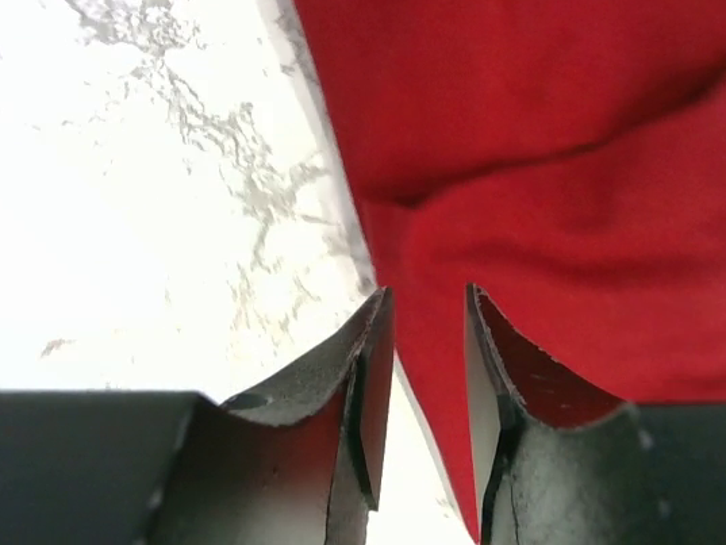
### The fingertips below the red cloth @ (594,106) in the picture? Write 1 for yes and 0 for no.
1

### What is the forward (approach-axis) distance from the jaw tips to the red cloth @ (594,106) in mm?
Approximately 94 millimetres

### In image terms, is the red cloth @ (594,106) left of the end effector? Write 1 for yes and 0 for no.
0

